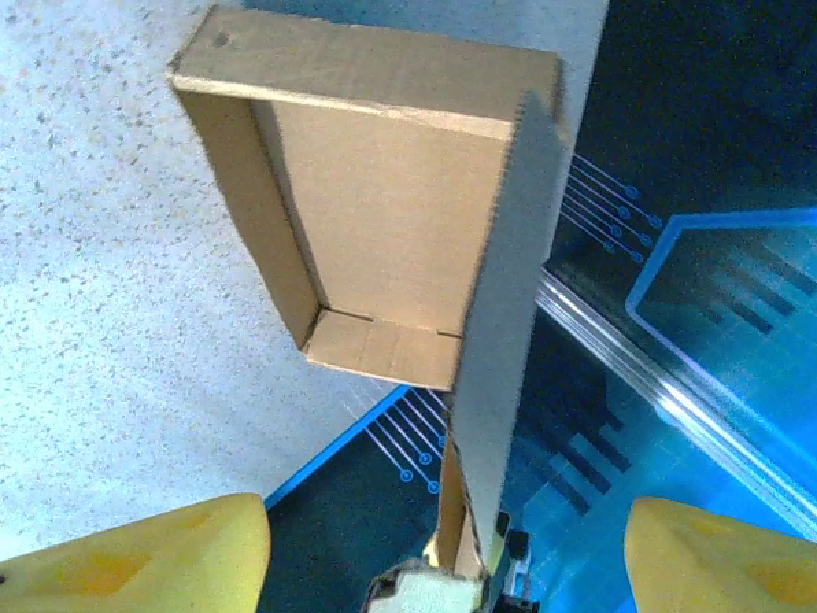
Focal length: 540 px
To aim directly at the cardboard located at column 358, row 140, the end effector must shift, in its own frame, up.
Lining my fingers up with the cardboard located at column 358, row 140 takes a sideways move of 4.9 cm left.
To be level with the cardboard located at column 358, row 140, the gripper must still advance 23.5 cm.
